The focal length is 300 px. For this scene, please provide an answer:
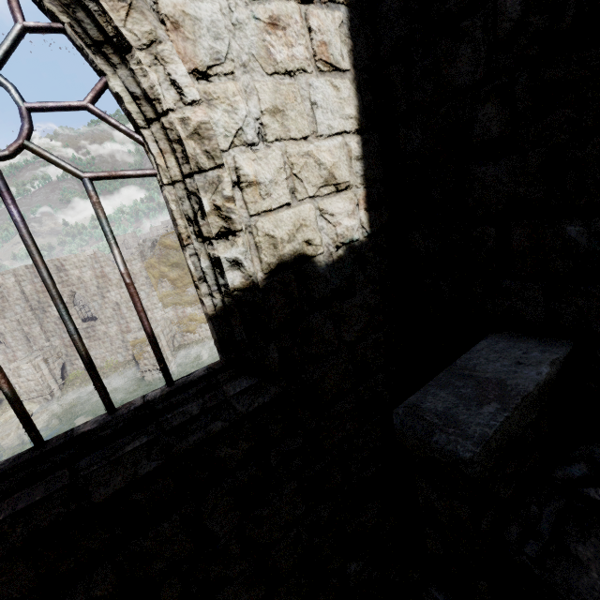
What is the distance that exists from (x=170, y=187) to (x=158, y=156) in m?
0.19

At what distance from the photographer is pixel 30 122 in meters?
1.52

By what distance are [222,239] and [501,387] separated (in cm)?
185

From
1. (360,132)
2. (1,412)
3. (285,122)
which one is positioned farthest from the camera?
(1,412)

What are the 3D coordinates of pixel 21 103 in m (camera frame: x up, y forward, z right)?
(0.98, 1.49, -1.39)

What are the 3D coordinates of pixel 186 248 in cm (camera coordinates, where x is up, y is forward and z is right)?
(33, 195, -74)

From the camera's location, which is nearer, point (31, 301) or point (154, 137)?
point (154, 137)

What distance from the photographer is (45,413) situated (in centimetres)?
2205

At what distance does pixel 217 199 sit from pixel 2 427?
3026 centimetres

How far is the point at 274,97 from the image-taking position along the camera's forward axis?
6.53ft

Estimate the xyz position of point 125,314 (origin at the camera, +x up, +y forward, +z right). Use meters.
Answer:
(-1.24, 25.64, -14.94)

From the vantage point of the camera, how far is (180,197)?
1.85 metres

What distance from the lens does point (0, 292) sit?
80.0 ft

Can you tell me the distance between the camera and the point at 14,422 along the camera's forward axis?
21.6 m

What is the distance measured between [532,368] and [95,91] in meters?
2.93

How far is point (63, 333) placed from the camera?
25.6m

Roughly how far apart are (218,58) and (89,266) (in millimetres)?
28117

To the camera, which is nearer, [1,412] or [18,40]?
[18,40]

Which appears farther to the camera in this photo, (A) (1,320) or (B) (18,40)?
(A) (1,320)

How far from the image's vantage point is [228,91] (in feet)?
6.00

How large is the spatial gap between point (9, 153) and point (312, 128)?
175 centimetres

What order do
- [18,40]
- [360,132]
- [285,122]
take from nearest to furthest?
1. [18,40]
2. [285,122]
3. [360,132]

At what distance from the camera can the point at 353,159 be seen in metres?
2.41
